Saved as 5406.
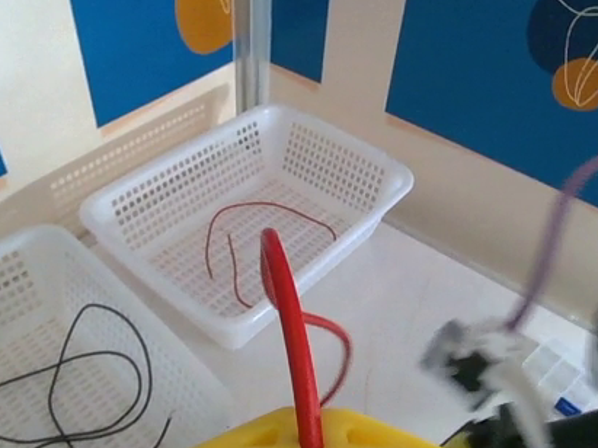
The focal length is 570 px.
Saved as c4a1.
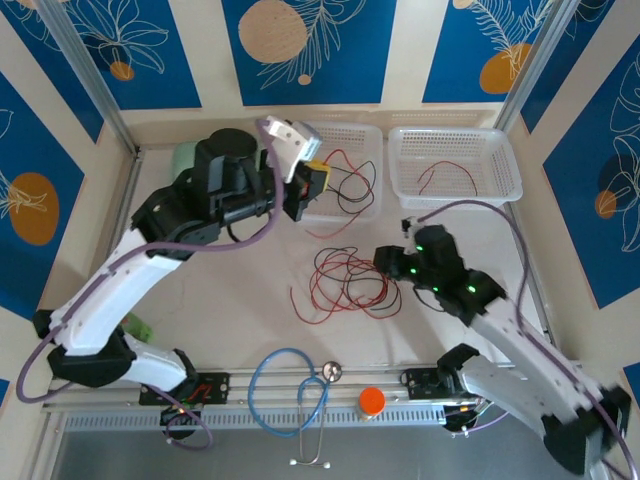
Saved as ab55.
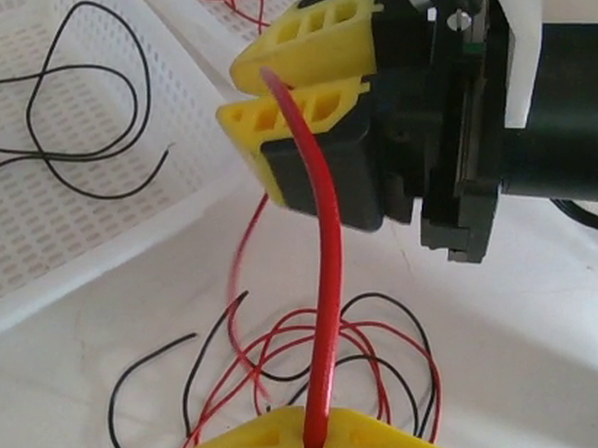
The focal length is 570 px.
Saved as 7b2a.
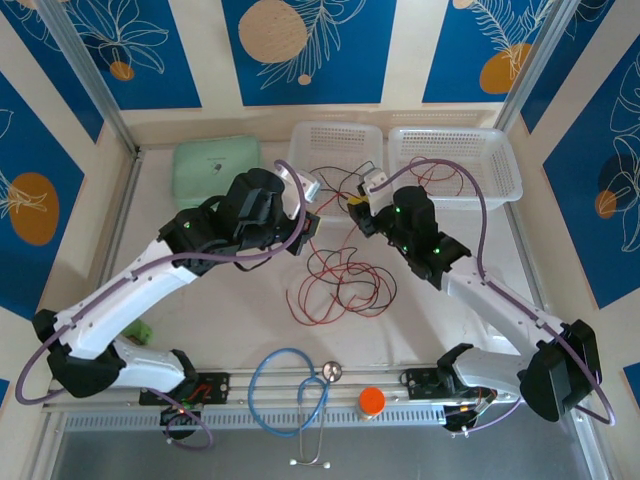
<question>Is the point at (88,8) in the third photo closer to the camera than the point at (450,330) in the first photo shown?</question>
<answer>No</answer>
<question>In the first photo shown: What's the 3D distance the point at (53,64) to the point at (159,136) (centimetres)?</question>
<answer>20.9</answer>
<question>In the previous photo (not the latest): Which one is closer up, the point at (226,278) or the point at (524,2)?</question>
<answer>point at (524,2)</answer>
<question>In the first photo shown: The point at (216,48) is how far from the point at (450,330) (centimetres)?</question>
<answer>64.6</answer>
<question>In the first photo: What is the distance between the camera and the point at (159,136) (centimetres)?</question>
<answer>82.7</answer>
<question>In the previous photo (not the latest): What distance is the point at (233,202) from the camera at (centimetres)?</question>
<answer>49.1</answer>
